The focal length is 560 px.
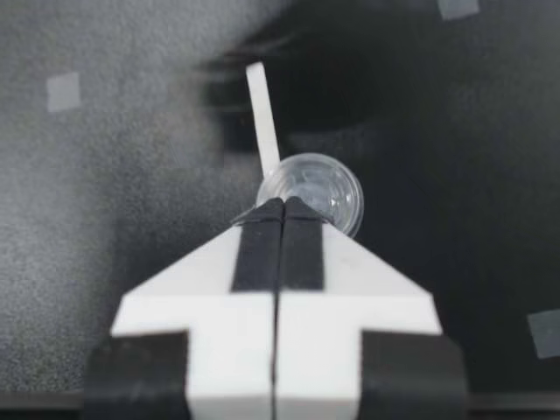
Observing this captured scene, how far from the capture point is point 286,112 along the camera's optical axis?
0.29 meters

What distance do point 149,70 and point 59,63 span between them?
2.20 inches

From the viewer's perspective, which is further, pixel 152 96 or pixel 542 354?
pixel 152 96

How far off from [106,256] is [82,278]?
0.02 metres

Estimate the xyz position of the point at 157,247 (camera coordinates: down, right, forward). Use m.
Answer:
(0.015, -0.061, 0.282)

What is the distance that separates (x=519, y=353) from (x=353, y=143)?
124 millimetres

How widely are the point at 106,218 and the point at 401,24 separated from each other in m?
0.18

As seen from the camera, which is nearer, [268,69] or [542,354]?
[542,354]

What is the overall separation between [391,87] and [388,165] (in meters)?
0.04

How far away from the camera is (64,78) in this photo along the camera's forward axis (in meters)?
0.32

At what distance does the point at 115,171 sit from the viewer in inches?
11.71

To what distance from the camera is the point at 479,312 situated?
0.821 ft

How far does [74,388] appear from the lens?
0.27 metres

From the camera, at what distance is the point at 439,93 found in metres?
0.28

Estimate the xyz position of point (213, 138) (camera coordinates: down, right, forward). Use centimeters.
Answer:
(-4.2, -3.4, 29.3)

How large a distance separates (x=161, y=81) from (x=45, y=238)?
105 mm

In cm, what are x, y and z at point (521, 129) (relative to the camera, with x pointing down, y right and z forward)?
(-4.3, 11.8, 26.9)

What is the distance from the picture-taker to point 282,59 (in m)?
0.30

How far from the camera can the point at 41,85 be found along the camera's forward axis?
1.047 ft

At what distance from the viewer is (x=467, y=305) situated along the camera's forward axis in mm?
251
